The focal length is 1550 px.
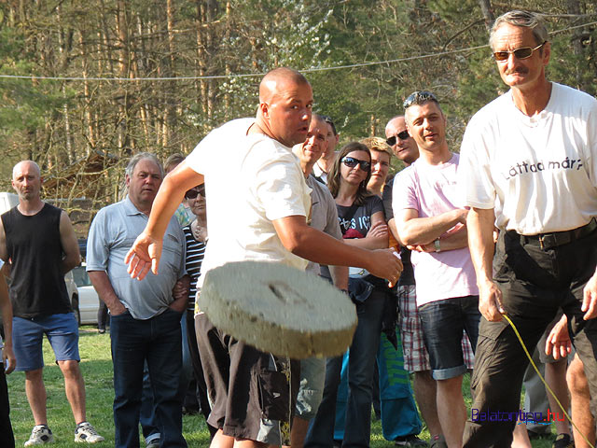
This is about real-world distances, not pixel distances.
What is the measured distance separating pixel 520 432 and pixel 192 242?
12.0 ft

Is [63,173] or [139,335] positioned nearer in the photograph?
[139,335]

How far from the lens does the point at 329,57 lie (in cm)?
5641

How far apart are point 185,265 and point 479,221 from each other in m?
4.41

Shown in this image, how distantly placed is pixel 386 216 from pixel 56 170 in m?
38.5

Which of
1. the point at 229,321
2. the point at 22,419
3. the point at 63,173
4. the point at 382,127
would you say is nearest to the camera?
the point at 229,321

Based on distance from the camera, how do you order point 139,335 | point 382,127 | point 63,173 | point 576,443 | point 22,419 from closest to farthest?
point 576,443
point 139,335
point 22,419
point 63,173
point 382,127

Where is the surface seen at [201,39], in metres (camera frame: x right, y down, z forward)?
(-3.51, -6.69, 56.19)

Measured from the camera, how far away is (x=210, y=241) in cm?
685

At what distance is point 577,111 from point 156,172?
16.2 ft

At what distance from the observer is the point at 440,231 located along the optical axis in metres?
9.42

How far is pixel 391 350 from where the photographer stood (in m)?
12.0

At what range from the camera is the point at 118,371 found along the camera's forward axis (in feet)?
36.3

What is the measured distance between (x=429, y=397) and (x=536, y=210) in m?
3.48

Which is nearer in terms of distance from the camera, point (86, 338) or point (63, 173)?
point (86, 338)

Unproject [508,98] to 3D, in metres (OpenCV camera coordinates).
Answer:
(1.05, -0.63, 7.75)

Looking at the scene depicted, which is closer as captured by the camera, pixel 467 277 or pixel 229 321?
pixel 229 321

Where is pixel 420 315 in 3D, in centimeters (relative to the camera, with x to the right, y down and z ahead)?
(77, 58, 983)

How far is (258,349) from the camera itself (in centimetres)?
586

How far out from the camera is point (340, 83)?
54.8 meters

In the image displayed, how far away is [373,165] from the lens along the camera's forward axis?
1263 centimetres

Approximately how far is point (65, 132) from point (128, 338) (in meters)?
40.8

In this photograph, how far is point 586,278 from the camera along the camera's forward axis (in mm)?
7373
